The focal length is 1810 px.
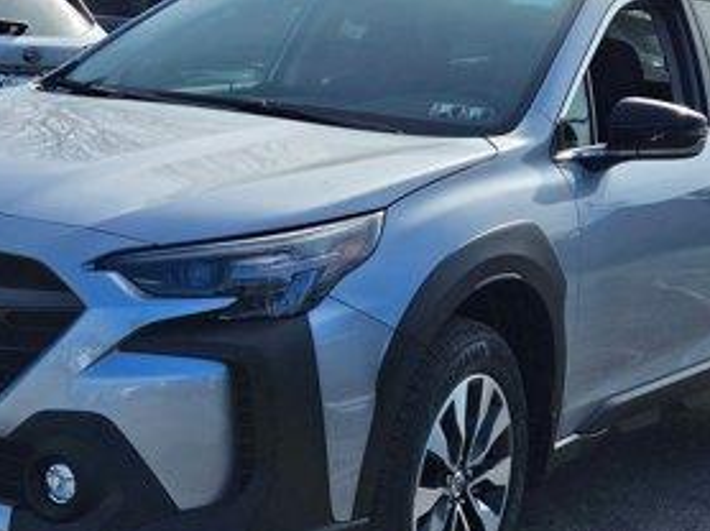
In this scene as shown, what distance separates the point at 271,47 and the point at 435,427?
1.46 m

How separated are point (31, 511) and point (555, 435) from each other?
5.10 ft

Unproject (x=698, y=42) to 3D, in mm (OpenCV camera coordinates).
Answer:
(1069, -696, 5627)

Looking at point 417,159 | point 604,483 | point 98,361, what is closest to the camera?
point 98,361

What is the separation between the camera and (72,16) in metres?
9.26

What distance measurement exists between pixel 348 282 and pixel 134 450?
22.6 inches

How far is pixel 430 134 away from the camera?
177 inches

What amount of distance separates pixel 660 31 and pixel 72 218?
2409 millimetres

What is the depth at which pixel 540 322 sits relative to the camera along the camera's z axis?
14.8 feet

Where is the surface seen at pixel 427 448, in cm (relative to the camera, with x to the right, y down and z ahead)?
(16, 41, 406)

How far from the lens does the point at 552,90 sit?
4717 millimetres

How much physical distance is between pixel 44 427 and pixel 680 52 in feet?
8.92

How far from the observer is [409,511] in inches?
158

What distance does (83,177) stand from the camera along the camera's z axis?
386 centimetres

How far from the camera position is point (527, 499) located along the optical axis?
5619 mm

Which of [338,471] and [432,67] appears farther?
[432,67]

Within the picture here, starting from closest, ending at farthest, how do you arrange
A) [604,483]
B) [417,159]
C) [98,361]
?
1. [98,361]
2. [417,159]
3. [604,483]

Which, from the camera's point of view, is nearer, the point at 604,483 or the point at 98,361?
the point at 98,361

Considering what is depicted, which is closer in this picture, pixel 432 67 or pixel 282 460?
pixel 282 460

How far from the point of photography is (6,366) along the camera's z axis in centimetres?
363

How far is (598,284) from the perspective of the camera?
4.72 meters

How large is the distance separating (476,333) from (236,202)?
742 mm

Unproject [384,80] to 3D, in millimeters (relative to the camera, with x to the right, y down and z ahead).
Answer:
(79, -497, 4835)
